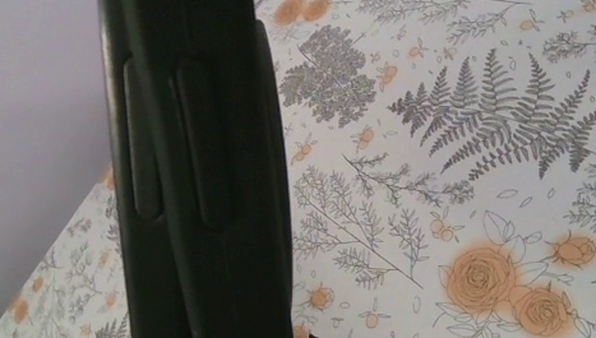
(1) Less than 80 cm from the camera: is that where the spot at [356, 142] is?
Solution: yes
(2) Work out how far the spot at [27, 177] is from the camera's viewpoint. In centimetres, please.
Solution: Roughly 69.1 cm.
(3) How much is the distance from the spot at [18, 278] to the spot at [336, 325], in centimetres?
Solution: It comes to 55.2 cm.
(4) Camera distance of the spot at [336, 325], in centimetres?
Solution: Around 38.4 cm.
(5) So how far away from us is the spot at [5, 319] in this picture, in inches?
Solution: It's 26.6 in away.
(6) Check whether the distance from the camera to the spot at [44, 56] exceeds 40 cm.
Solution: yes
